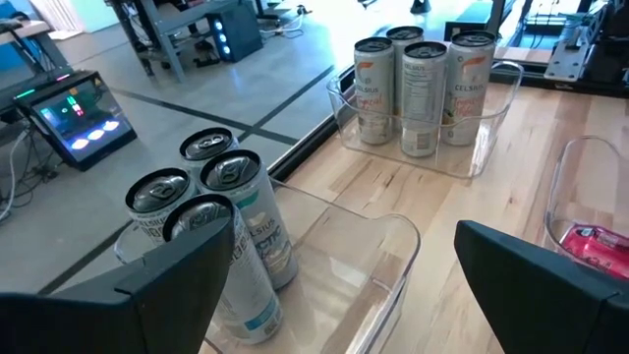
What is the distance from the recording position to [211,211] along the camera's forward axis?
24.6 centimetres

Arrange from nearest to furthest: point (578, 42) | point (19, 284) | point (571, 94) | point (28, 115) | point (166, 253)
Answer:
point (166, 253)
point (571, 94)
point (578, 42)
point (19, 284)
point (28, 115)

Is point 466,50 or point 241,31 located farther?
point 241,31

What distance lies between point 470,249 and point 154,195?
25.8 centimetres

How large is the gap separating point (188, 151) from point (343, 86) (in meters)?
0.347

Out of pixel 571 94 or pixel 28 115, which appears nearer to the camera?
pixel 571 94

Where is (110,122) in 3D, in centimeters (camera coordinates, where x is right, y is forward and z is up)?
(-152.3, 231.9, 42.2)

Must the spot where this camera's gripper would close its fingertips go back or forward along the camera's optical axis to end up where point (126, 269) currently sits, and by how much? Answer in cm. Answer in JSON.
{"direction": "back", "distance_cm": 4.2}

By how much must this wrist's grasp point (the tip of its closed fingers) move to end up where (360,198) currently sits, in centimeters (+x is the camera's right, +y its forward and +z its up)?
(5.1, 34.8, -0.7)

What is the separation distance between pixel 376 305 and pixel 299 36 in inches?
150.96

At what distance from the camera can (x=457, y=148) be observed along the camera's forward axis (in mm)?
501

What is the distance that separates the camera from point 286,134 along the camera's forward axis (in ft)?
7.001

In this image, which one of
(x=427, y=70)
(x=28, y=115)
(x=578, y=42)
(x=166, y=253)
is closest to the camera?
(x=166, y=253)

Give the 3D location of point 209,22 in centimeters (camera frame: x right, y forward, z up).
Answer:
(-109.6, 321.2, 160.3)

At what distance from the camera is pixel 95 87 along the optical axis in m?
2.192

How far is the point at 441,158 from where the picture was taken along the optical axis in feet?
1.606

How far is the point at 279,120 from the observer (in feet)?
7.504

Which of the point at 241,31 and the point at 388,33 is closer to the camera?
the point at 388,33

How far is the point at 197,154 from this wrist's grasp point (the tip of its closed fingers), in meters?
0.237

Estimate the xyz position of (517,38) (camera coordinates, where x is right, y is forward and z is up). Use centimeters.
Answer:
(154.0, 242.6, 108.6)

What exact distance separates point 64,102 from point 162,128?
0.622 meters

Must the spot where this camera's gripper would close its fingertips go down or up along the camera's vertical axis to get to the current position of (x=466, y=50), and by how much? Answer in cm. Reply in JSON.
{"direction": "up", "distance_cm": 18.5}

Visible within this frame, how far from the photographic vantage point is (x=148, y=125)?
255.3 cm

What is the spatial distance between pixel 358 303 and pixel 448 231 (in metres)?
0.145

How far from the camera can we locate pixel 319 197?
0.470 m

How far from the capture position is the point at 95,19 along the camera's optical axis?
4156 millimetres

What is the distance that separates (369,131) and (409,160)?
0.080 metres
